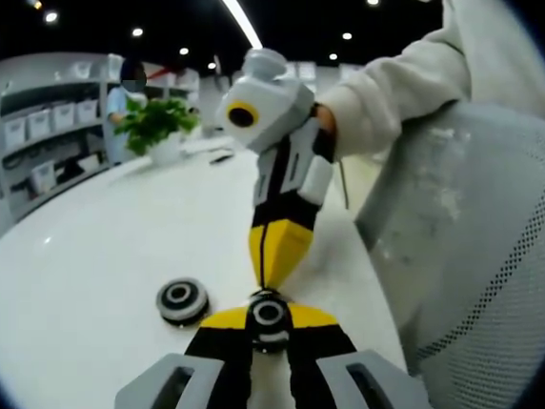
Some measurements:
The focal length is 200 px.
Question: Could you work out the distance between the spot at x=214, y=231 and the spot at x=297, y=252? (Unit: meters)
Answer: 0.151

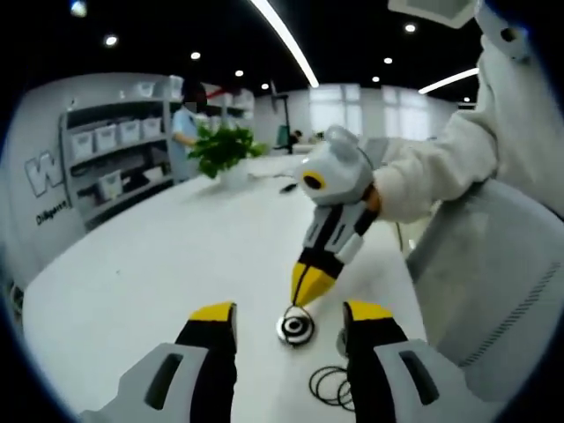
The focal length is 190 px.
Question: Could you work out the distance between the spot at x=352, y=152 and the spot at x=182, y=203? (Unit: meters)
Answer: 0.752

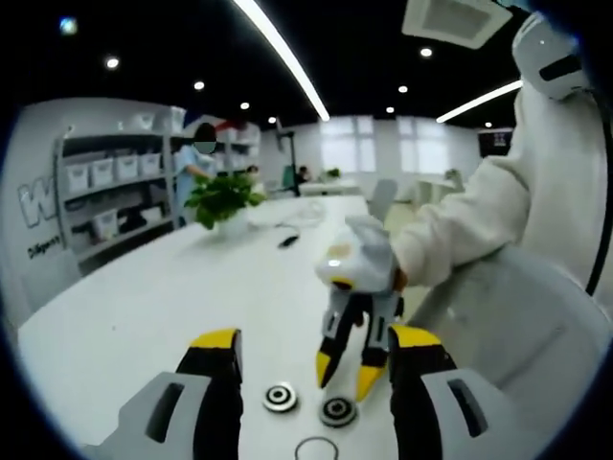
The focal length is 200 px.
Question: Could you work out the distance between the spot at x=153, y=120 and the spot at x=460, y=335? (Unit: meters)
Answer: 3.121

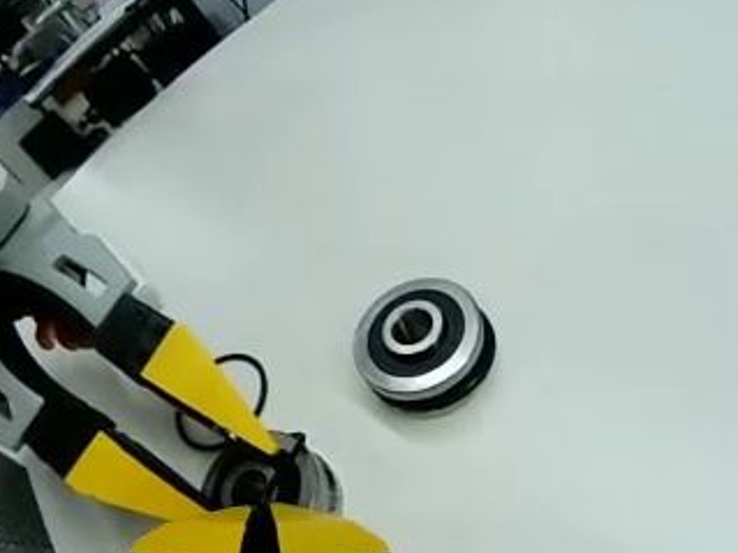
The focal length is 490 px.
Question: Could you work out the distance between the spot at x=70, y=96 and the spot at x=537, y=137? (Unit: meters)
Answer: 4.041

